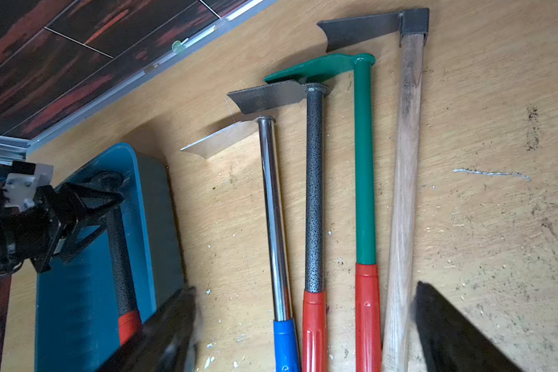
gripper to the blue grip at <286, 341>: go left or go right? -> For the blue grip at <286, 341>, it's left.
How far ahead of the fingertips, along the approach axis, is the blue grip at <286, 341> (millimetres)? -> 115 mm forward.
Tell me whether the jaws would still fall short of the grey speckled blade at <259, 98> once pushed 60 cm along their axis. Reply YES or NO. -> NO
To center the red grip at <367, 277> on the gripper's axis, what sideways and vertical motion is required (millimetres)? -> It's 72 mm right and 148 mm down in the gripper's frame.
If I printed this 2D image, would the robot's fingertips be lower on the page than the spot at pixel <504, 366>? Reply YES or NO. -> NO.
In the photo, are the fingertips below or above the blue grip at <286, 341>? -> The fingertips appear above the blue grip at <286, 341> in the photo.
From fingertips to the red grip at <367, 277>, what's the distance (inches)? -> Something like 8 in.
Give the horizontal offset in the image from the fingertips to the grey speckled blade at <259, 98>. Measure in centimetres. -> 5 cm left, approximately.
